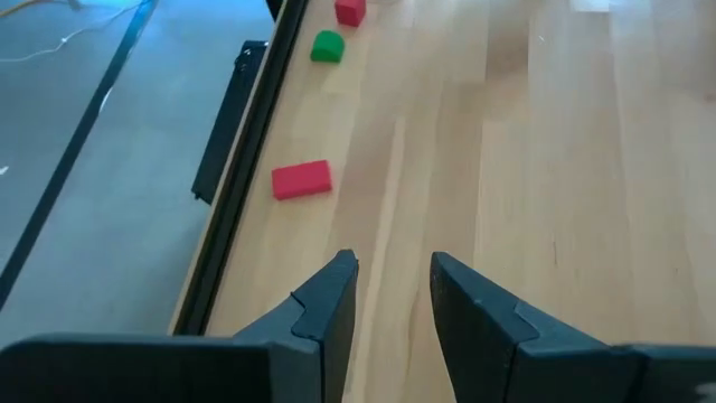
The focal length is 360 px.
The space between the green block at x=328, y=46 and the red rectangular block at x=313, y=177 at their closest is 14.5 centimetres.
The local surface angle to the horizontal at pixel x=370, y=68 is 0°.
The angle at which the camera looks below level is 66°.
